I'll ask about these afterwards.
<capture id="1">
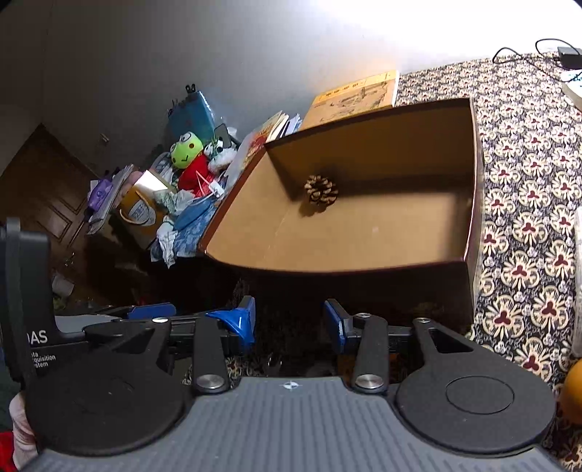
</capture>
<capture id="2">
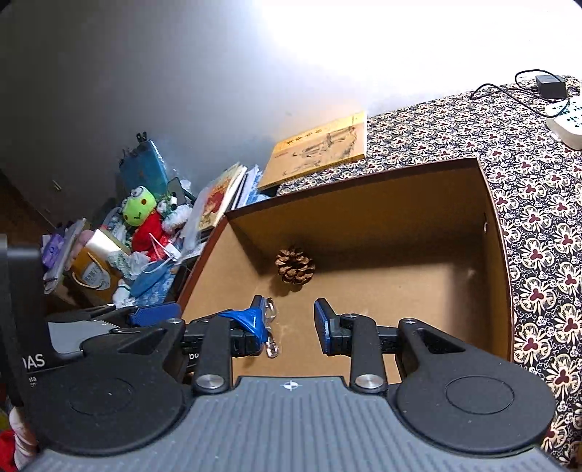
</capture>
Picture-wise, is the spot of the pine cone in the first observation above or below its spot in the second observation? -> Above
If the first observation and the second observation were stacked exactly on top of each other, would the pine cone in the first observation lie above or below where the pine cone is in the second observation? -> Above
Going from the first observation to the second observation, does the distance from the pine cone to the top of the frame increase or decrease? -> Increase
